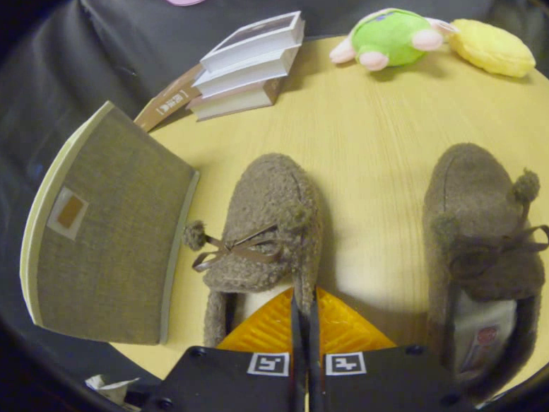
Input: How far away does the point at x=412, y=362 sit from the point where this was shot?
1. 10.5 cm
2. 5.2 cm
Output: 2. 5.2 cm
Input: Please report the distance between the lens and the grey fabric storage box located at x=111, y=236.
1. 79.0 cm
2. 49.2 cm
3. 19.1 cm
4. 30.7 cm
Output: 3. 19.1 cm
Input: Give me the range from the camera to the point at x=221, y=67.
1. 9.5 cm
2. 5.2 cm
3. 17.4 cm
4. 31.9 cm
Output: 4. 31.9 cm
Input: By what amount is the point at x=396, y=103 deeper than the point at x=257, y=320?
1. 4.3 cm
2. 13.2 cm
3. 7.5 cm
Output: 2. 13.2 cm
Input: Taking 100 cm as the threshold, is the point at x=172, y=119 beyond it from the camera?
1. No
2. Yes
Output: 1. No
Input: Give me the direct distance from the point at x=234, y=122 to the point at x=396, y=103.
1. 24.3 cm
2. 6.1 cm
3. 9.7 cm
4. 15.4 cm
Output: 1. 24.3 cm
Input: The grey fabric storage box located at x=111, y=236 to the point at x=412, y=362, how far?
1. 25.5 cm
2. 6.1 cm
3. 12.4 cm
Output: 1. 25.5 cm
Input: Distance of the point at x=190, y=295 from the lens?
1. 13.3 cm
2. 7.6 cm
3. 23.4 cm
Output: 3. 23.4 cm
